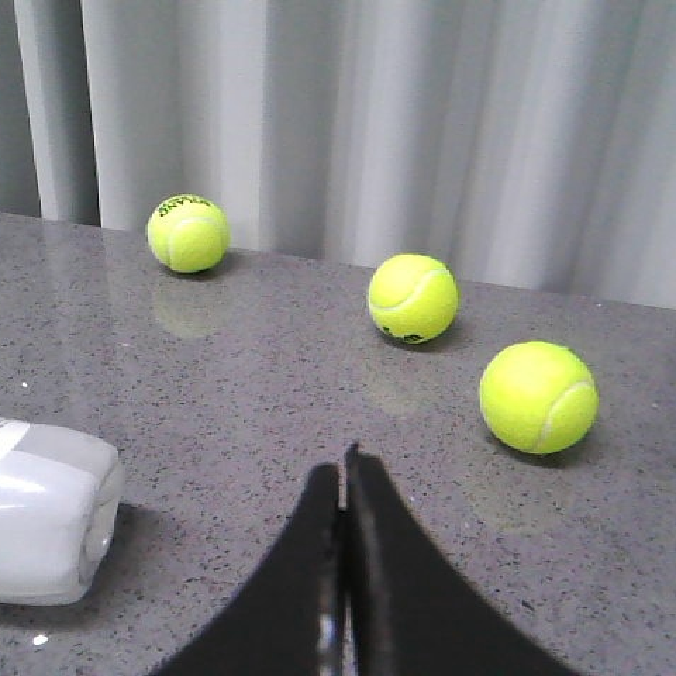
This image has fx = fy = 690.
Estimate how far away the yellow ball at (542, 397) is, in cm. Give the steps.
Physical size ≈ 6.5 cm
Opposite edges: (480, 397), (597, 397)
Size in pixels = 597 − 480 = 117 px
Depth = focal length × physical size ÷ size in pixels = 690 × 6.5 ÷ 117 = 38.3 cm
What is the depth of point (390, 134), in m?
0.602
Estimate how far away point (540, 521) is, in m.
0.373
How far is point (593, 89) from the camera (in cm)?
56.2
